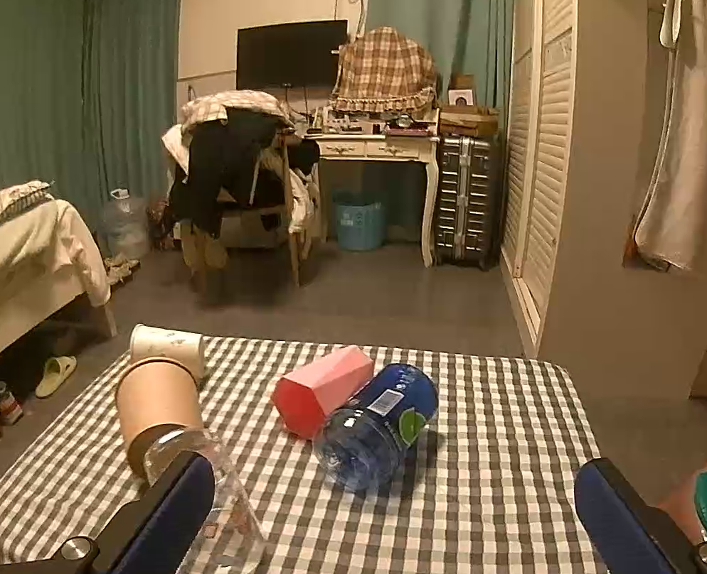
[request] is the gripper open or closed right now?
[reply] It's open, with the two fingers wide apart.
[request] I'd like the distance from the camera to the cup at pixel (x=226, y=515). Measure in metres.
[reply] approx. 0.24m
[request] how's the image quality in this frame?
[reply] Indoor light, slightly soft and grainy
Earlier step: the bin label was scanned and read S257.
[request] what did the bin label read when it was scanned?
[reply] The bin label read S257.
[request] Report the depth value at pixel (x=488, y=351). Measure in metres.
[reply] approx. 1.55m
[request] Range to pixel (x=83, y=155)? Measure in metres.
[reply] approx. 3.09m
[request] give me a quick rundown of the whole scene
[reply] A checkered cloth in the foreground holds paper cups, a pink box-like object, a blue-labelled bottle and a clear plastic bottle, with two gripper fingers at the edges. Behind it is a bedroom with a chair piled with clothes, a white desk, a wall-mounted screen and a dark suitcase. Teal curtains hang at the back and part of a bed is on the left.
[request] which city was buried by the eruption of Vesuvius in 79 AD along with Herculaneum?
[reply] Pompeii was buried along with Herculaneum.
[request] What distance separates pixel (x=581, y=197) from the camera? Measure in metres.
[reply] approx. 1.04m
